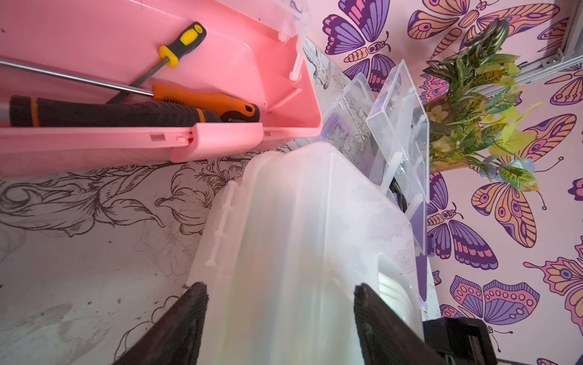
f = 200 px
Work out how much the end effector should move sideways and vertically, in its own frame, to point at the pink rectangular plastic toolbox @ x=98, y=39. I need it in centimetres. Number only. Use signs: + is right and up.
(-14, 11)

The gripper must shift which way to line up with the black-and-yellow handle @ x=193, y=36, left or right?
left

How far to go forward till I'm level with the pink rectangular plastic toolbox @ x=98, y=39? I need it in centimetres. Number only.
12

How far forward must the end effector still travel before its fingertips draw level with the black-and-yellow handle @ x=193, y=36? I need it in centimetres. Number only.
17

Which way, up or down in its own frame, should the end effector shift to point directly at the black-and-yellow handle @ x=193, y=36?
up

